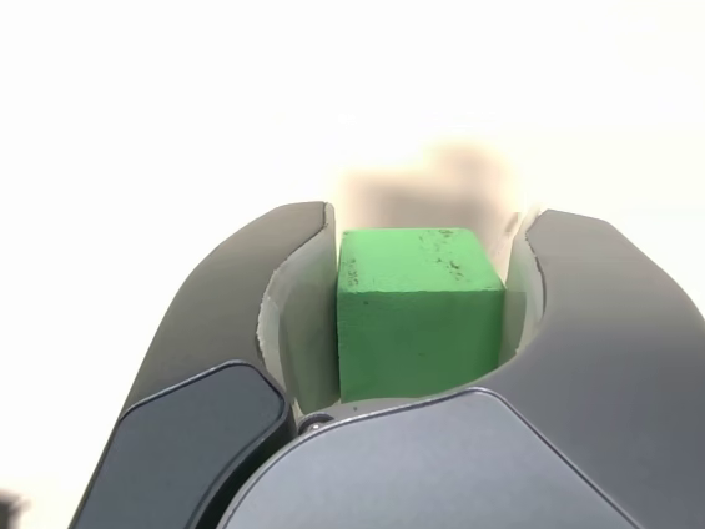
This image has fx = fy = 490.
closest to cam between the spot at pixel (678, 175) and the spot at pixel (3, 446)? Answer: The spot at pixel (678, 175)
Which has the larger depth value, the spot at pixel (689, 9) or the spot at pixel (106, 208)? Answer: The spot at pixel (106, 208)
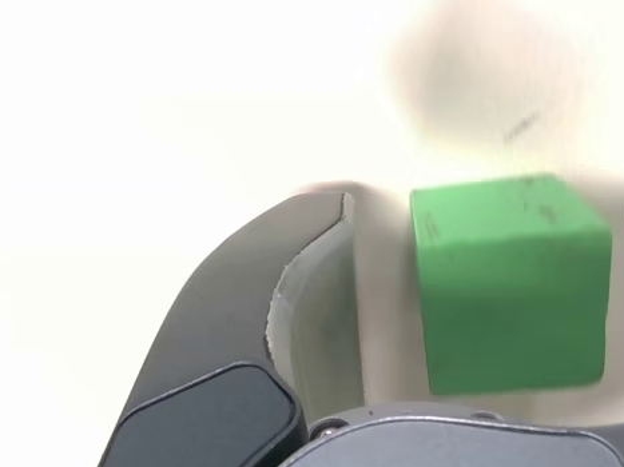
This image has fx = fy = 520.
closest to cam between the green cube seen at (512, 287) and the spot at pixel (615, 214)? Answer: The green cube seen at (512, 287)
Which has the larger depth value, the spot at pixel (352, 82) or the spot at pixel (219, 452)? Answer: The spot at pixel (352, 82)
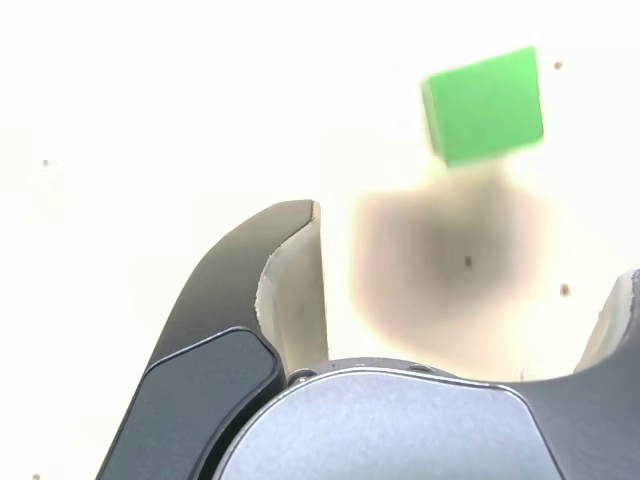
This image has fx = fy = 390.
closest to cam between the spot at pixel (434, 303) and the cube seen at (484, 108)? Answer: The cube seen at (484, 108)
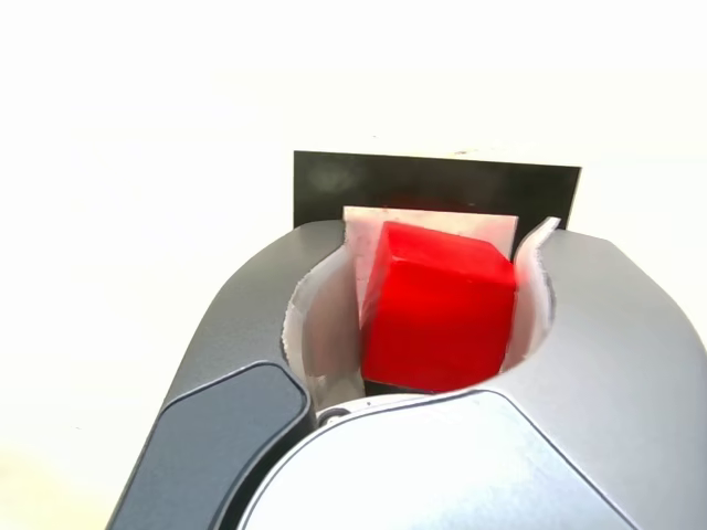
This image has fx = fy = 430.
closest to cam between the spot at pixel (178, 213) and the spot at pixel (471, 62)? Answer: The spot at pixel (471, 62)
